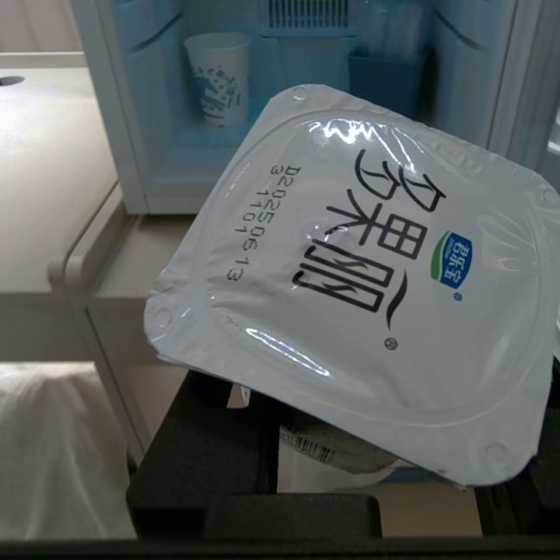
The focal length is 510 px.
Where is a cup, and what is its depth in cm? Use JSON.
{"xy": [215, 49], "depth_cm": 54.0}
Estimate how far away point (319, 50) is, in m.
0.626
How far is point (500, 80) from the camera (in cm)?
39.6
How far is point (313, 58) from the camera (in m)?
0.634
